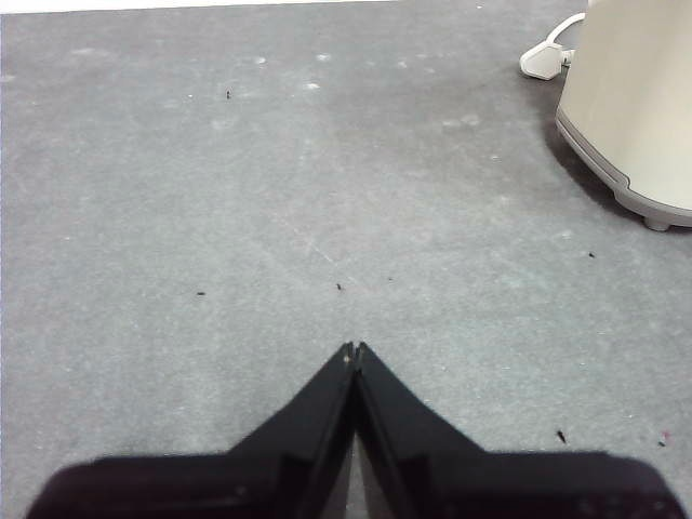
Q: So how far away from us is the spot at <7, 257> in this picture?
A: 27.9cm
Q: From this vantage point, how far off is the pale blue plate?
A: not in frame
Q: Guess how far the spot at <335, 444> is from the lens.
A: 9.3cm
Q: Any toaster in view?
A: yes
